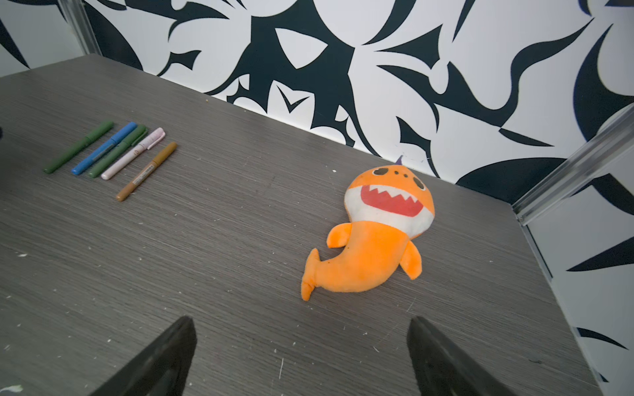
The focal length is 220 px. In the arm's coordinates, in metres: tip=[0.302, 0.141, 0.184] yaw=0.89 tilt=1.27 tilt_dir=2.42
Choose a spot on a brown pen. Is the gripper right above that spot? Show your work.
Brown pen: pixel (168, 150)
Spot straight below the gripper: (274, 394)
Offset right in the picture ≈ -0.217 m
Offset up in the picture ≈ 0.313 m
Picture right, in the arm's axes = (cos(yaw), sin(yaw)) = (cos(0.89), sin(0.89)) = (0.629, 0.777)
Picture up, in the arm's axes = (-sin(yaw), cos(yaw)) = (-0.777, 0.629)
Move = offset right × picture right + offset up × picture up = -0.217 × (0.629, 0.777) + 0.313 × (-0.777, 0.629) = (-0.380, 0.028) m
New position = tip + move = (0.302, 0.141) + (-0.380, 0.028) = (-0.078, 0.169) m
Length of the move = √((-0.380)² + 0.028²) = 0.381 m
Lined up (within 0.02 m)? 0.381 ≥ 0.02, so no
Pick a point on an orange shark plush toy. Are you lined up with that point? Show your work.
Orange shark plush toy: pixel (388, 201)
Spot straight below the gripper: (274, 394)
Offset right in the picture ≈ 0.129 m
Offset up in the picture ≈ 0.177 m
Picture right, in the arm's axes = (cos(yaw), sin(yaw)) = (cos(0.89), sin(0.89)) = (0.629, 0.777)
Picture up, in the arm's axes = (-sin(yaw), cos(yaw)) = (-0.777, 0.629)
Move = offset right × picture right + offset up × picture up = 0.129 × (0.629, 0.777) + 0.177 × (-0.777, 0.629) = (-0.056, 0.212) m
New position = tip + move = (0.302, 0.141) + (-0.056, 0.212) = (0.246, 0.353) m
Length of the move = √((-0.056)² + 0.212²) = 0.219 m
Lined up (within 0.02 m)? 0.219 ≥ 0.02, so no
